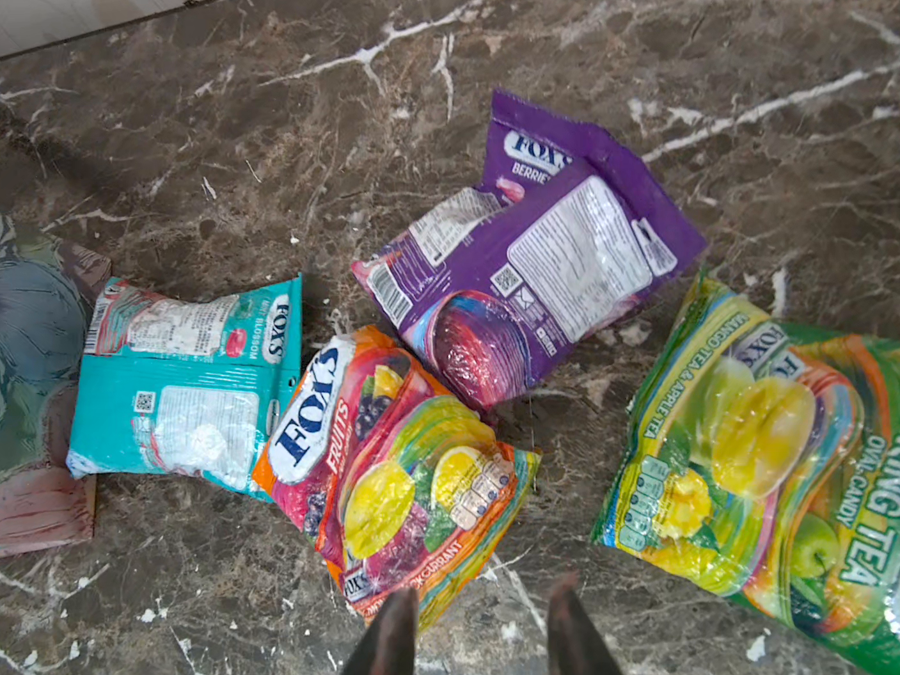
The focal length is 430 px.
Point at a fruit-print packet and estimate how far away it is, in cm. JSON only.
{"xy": [384, 467], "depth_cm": 20.4}
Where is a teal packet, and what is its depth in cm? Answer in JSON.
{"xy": [188, 371], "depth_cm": 26.6}
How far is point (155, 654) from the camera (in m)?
0.271
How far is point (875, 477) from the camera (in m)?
0.169
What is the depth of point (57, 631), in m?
0.295
